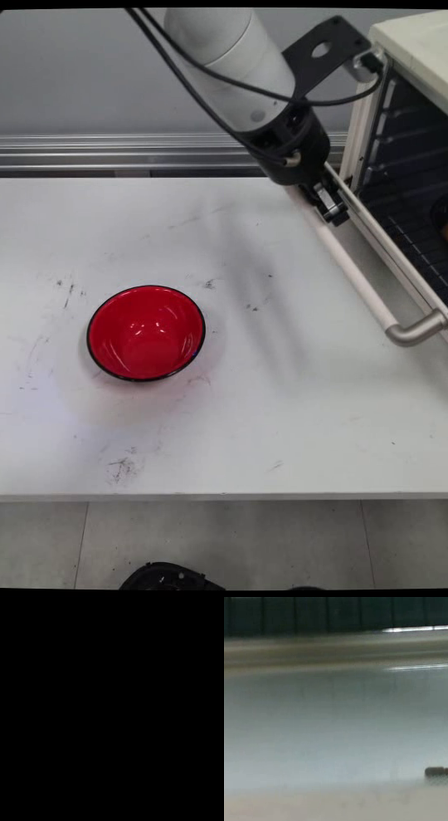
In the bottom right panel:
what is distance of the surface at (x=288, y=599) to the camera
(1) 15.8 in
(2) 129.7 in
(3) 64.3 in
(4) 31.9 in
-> (1) 15.8 in
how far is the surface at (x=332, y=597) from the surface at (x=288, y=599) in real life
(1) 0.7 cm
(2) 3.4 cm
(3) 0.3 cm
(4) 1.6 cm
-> (2) 3.4 cm
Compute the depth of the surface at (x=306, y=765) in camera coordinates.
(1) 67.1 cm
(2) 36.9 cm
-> (2) 36.9 cm
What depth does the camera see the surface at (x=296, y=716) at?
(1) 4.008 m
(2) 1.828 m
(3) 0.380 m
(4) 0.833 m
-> (3) 0.380 m
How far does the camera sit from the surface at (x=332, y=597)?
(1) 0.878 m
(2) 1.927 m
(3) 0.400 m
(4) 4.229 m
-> (3) 0.400 m
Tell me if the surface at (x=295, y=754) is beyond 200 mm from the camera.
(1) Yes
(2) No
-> (1) Yes
